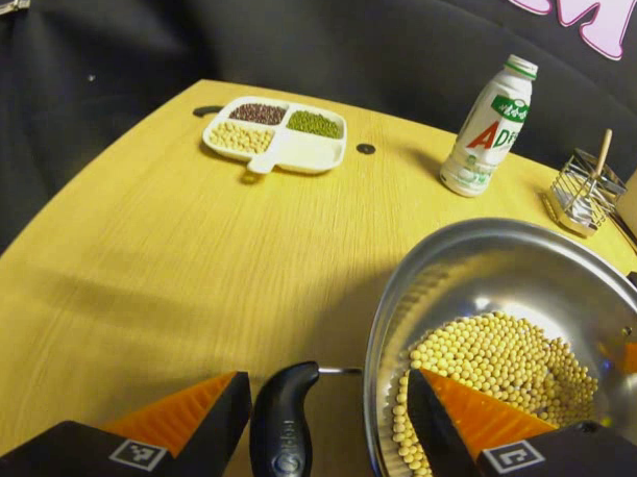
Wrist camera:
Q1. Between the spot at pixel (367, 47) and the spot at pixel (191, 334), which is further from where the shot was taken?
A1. The spot at pixel (367, 47)

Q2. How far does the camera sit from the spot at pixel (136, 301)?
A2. 187mm

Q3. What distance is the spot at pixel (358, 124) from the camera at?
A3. 475mm

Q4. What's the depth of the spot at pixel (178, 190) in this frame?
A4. 274mm

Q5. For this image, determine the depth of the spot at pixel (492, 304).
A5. 241mm

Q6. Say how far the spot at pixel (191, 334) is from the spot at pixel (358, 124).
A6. 416mm

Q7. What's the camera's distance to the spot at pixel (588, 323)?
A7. 217mm

